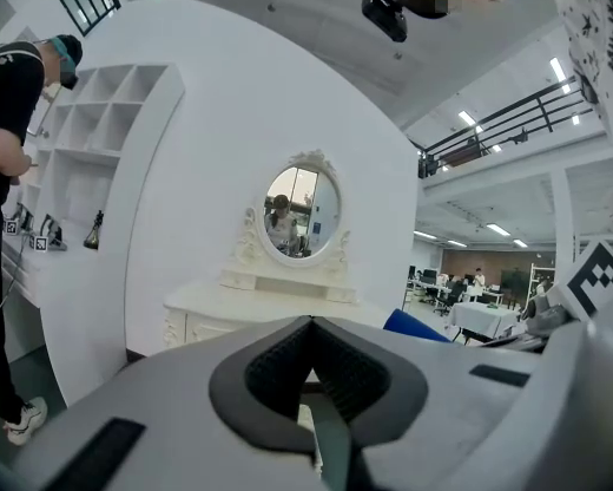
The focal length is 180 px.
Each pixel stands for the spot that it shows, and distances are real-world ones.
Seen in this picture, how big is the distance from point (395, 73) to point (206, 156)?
4508 mm

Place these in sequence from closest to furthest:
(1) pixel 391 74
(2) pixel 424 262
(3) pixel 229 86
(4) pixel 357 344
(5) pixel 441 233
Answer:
(4) pixel 357 344
(3) pixel 229 86
(1) pixel 391 74
(5) pixel 441 233
(2) pixel 424 262

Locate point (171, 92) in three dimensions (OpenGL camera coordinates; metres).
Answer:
(-0.857, 0.927, -0.726)

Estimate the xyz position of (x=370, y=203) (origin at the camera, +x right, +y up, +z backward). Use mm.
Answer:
(438, 283, -1150)

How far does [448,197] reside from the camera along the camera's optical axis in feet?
9.482

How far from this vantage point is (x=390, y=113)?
347.4cm

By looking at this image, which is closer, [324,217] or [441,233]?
[324,217]

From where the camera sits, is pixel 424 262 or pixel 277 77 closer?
pixel 277 77

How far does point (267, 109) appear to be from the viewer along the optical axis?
37.89 inches

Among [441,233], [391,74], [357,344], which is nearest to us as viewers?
[357,344]

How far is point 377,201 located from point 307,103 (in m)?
0.859

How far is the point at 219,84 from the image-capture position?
2.899 ft

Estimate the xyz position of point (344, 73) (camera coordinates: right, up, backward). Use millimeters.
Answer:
(841, 3835, -2926)

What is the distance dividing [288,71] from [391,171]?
1.119 m

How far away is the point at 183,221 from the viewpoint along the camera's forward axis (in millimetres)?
891

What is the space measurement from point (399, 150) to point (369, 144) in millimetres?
314

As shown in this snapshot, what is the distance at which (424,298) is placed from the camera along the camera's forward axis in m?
5.862

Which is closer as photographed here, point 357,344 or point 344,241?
point 357,344

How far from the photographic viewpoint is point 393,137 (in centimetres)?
123.5

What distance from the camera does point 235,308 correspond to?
60.5 cm

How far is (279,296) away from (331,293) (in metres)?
0.278

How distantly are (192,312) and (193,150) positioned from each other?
913mm

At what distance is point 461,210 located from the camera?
3.635 metres
